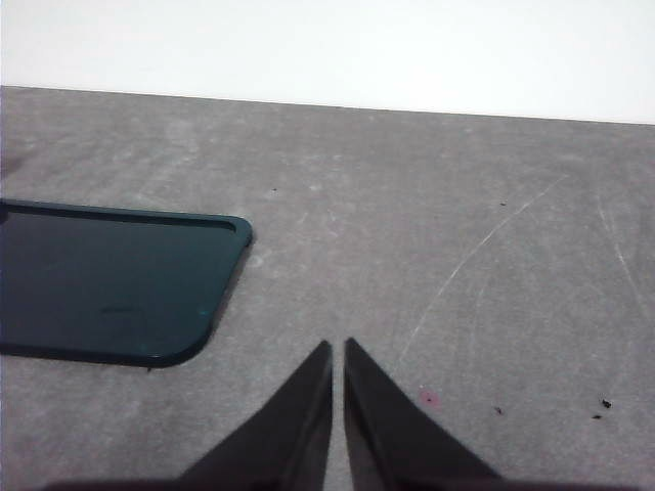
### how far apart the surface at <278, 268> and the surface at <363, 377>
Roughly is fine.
10 in.

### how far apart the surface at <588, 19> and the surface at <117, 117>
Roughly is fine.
25 in.

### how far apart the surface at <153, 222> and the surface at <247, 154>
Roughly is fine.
7 in.

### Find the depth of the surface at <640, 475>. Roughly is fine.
9 in.

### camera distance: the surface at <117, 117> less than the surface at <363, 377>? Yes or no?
No.

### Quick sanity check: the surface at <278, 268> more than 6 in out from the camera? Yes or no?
Yes.

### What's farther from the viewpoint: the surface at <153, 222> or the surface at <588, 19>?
The surface at <588, 19>.

